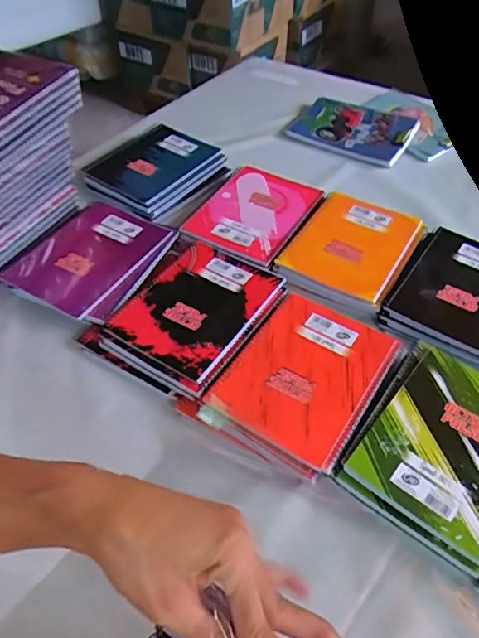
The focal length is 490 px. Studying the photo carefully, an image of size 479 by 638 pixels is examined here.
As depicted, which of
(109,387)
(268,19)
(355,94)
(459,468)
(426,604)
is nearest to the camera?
(426,604)

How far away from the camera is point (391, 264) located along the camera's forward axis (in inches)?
27.35

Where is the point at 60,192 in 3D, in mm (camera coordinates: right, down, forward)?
(-277, -196, 763)

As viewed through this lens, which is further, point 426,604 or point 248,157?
point 248,157

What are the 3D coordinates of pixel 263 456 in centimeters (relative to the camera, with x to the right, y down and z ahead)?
(2.5, 14.5, 51.9)

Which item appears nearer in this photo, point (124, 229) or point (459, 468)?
point (459, 468)

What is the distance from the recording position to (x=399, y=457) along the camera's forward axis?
50.1 cm

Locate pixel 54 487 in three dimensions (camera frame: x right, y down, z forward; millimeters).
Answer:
(-91, 83, 242)

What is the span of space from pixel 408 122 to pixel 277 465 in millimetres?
774

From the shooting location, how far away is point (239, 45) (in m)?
2.358

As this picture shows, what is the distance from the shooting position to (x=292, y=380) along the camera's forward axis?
1.845 feet

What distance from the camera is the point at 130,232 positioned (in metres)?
0.736

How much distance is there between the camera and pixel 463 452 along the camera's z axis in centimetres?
50.5

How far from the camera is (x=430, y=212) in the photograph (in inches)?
33.48

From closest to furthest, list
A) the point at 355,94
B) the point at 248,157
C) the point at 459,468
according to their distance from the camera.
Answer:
the point at 459,468, the point at 248,157, the point at 355,94

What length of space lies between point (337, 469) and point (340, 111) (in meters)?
0.792

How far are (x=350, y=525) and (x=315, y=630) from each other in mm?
241

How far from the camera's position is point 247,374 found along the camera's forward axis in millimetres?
565

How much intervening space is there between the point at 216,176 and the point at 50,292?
0.352m

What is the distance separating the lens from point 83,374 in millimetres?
614

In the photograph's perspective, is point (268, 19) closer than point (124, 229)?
No

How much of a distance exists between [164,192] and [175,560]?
67.3 cm

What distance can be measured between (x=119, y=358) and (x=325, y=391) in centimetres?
25.1
